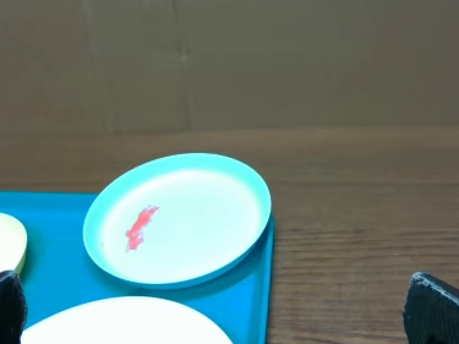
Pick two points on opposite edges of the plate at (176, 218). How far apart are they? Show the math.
True span ≈ 18.2 cm
Edge pixels: (86, 246), (269, 196)
Span in the image = √((269 − 86)² + (246 − 196)²) = 190 px
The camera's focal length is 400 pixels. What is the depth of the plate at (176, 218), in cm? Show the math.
Depth = focal length × true span / span in the image = 400 × 18.2 / 190 = 38.3 cm
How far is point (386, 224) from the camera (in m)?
0.389
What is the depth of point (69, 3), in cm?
59.6
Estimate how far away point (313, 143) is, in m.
0.564
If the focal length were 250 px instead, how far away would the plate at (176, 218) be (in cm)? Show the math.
Depth = focal length × true span / span in the image = 250 × 18.2 / 190 = 23.9 cm
